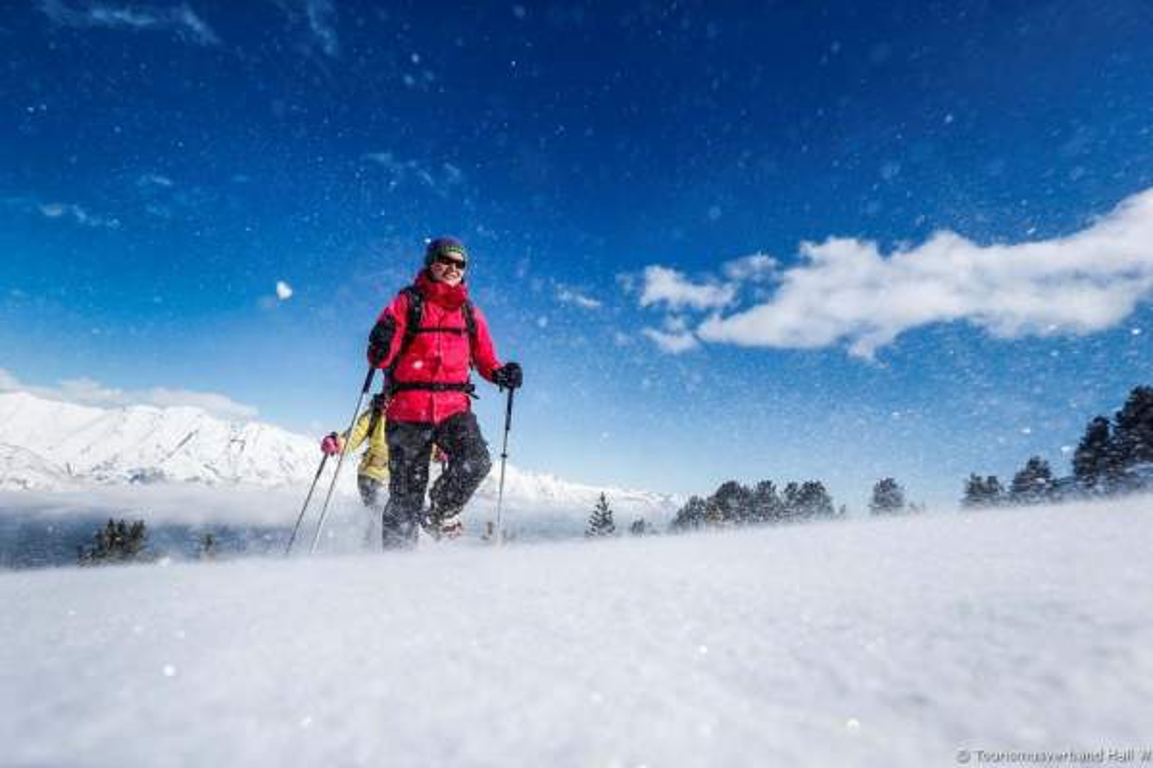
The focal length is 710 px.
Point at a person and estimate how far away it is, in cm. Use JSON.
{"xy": [433, 394], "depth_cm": 362.4}
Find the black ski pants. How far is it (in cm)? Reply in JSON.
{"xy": [417, 473], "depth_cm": 365.8}
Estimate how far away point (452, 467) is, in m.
3.67
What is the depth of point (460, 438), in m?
3.65
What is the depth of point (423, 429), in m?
3.63
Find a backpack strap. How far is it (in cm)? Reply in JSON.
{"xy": [419, 329], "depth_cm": 368.5}
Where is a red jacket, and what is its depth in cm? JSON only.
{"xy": [435, 352], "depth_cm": 366.2}
